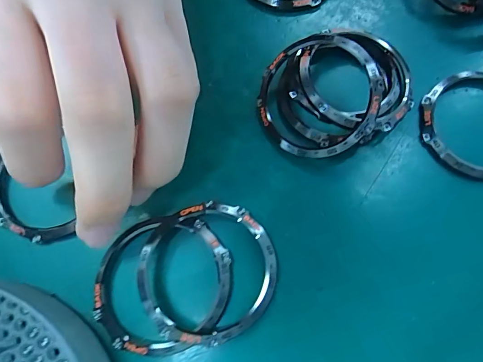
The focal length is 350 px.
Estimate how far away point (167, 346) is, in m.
0.122
